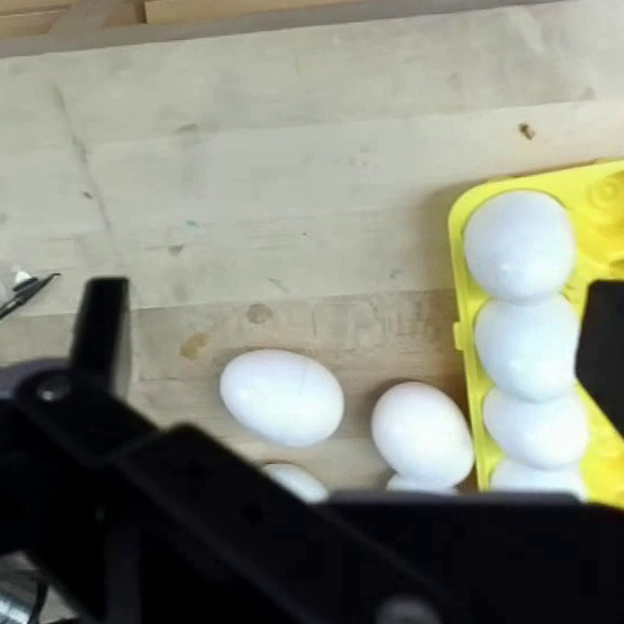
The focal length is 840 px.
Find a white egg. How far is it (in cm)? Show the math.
Position in the image: (279, 389)
Edges: (220, 376), (341, 416)
Span in pixels = sqrt((341 - 220)^2 + (416 - 376)^2) = 127 px
Real span: about 6.2 cm
Distance from the camera = focal length * real span / span in pixels = 840 * 6.2 / 127 = 41.0 cm
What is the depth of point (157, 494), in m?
0.088
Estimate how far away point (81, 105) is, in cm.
38.0
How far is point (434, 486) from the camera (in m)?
0.421
